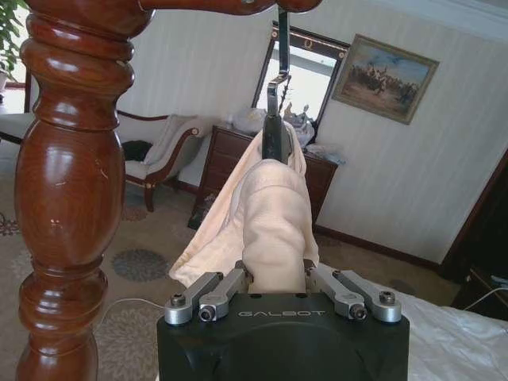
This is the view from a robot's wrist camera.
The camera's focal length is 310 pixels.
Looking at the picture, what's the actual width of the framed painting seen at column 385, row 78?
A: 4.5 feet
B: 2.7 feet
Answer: B
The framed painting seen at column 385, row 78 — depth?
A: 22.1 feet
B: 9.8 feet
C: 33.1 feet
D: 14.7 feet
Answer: B
